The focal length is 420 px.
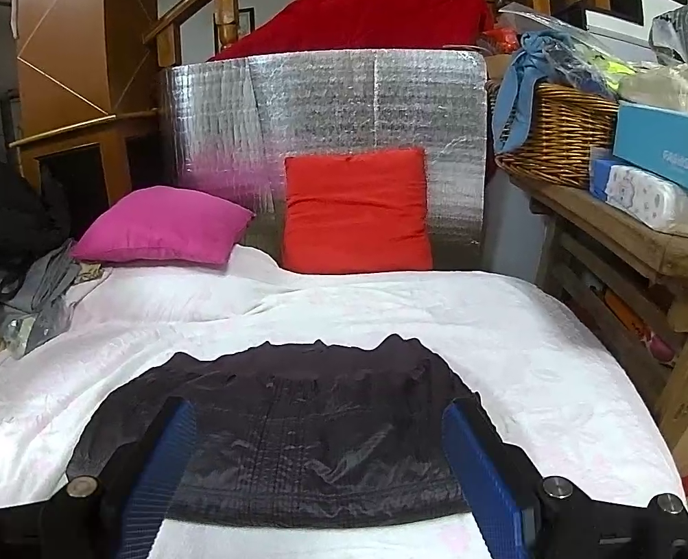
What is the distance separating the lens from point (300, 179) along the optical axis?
1.19m

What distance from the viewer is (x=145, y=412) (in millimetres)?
462

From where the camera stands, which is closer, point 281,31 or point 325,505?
point 325,505

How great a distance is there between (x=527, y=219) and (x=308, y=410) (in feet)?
3.45

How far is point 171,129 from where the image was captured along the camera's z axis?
1.19 metres

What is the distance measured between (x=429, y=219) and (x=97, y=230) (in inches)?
36.44

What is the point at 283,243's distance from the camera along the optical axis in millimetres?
1125

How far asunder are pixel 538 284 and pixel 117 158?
4.466 ft

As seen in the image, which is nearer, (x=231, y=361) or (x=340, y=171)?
(x=231, y=361)

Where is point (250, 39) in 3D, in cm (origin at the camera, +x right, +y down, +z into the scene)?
(-26.8, -71.8, 108.7)

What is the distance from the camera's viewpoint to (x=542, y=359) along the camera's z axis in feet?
2.16

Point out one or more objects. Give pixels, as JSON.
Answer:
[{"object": "cluttered wooden table", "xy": [678, 257]}]

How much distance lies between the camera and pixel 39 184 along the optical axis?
1.01 m

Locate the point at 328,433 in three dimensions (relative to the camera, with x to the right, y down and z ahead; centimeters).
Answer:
(-1.5, 17.1, 44.9)

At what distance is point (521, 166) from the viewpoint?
874mm

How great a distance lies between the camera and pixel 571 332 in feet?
2.43

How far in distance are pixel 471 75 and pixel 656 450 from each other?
1014 millimetres

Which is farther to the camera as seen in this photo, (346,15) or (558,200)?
(346,15)
